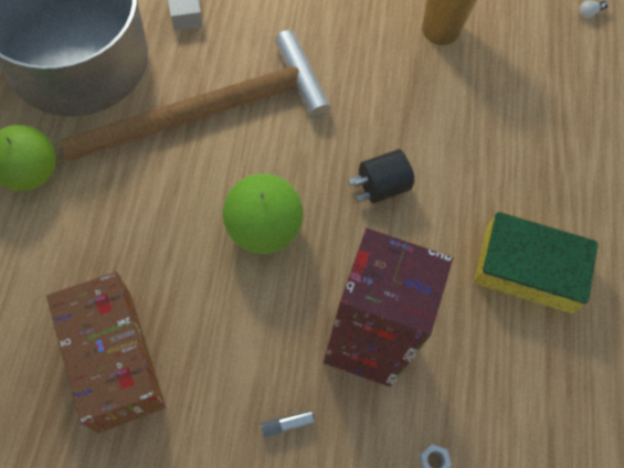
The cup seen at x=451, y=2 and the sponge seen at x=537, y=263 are 31 centimetres apart.
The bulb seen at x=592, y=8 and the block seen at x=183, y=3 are 50 centimetres apart.
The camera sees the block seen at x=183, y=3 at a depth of 85 centimetres.
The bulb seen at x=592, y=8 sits 88 centimetres from the camera.
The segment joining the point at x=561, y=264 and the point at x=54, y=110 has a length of 57 centimetres.
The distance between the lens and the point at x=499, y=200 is 80 centimetres.
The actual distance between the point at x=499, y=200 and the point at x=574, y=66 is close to 21 centimetres.
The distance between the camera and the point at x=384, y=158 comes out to 76 centimetres.
